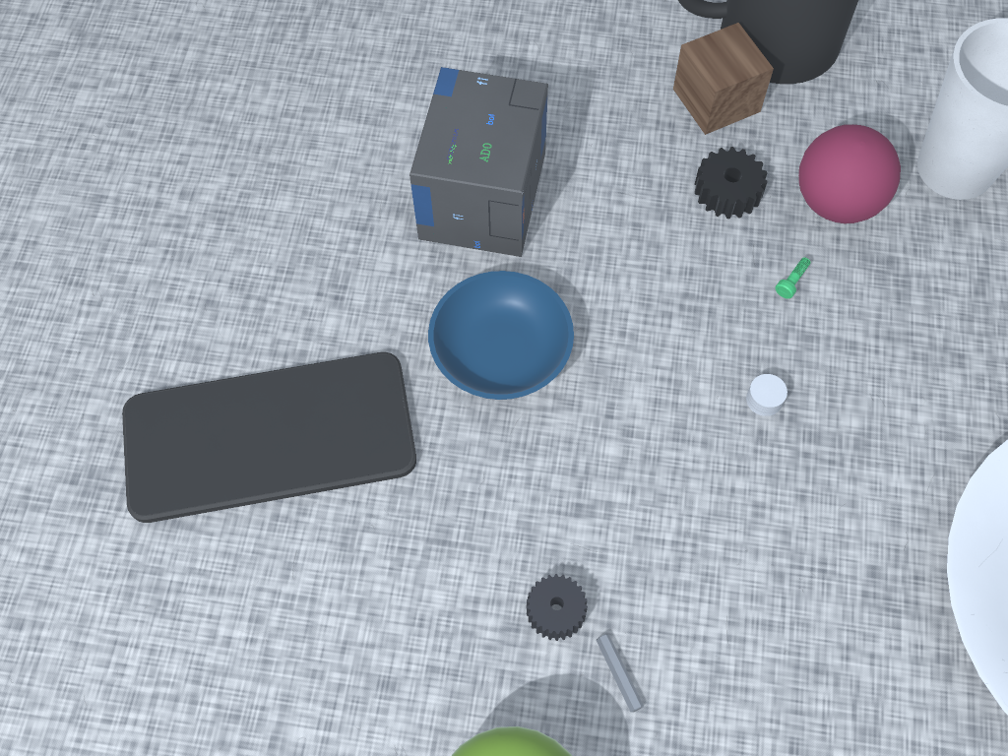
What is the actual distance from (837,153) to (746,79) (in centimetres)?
7.8

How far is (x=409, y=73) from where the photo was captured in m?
0.737

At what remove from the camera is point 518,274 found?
647 mm

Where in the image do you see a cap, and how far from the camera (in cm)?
[766, 395], 62.2 cm

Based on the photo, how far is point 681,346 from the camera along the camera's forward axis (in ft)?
2.129

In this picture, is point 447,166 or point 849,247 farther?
point 849,247

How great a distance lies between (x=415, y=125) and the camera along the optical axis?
0.719m

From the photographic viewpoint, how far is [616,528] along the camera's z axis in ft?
1.976

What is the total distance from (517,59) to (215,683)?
0.425m

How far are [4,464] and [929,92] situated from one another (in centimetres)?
59.6

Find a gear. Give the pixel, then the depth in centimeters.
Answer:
(730, 182), 67.9 centimeters

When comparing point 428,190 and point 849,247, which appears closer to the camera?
point 428,190

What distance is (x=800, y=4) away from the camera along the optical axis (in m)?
0.669

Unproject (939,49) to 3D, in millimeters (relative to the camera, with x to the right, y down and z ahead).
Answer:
(282, -213, 742)

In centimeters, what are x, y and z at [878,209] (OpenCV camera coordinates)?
(21.4, -9.6, 65.4)

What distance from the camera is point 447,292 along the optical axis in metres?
0.642

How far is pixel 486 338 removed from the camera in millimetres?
648

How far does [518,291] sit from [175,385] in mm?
199

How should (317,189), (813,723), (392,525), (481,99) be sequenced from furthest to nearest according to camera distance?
(317,189) > (481,99) > (392,525) > (813,723)
